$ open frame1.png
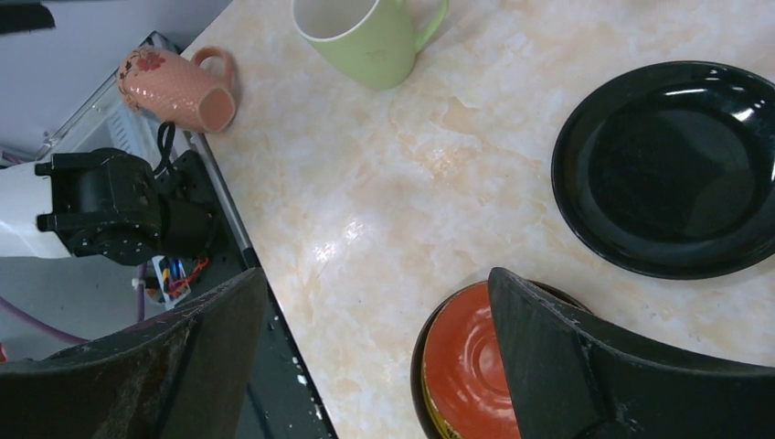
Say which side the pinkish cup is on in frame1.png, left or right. left
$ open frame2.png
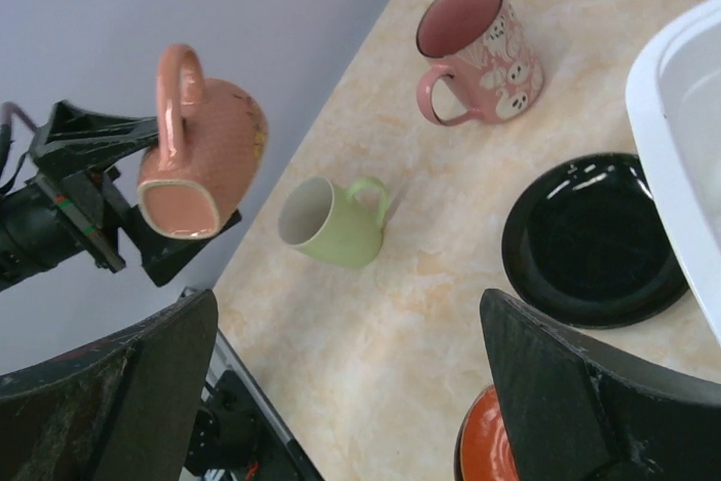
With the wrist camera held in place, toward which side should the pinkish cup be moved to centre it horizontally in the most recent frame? left
